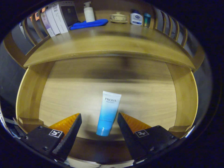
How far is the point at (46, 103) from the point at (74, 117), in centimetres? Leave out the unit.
16.2
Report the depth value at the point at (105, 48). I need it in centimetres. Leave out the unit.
10.5
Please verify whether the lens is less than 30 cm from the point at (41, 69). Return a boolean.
True
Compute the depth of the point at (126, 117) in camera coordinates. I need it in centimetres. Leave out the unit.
12.2
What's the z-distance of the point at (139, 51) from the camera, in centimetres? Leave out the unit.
10.6
